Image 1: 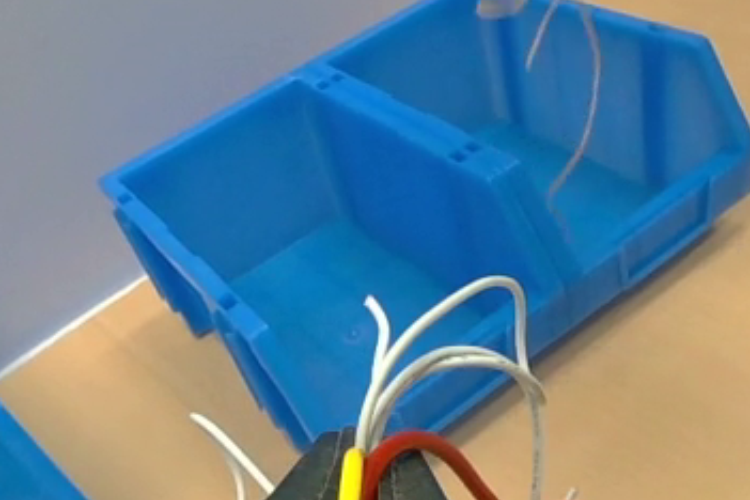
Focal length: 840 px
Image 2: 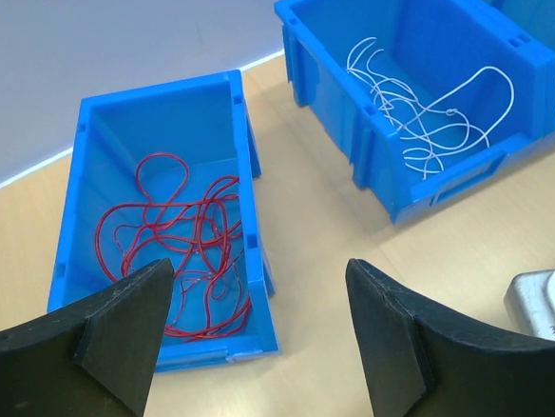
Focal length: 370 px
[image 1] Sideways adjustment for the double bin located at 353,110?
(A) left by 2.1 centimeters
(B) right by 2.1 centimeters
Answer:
A
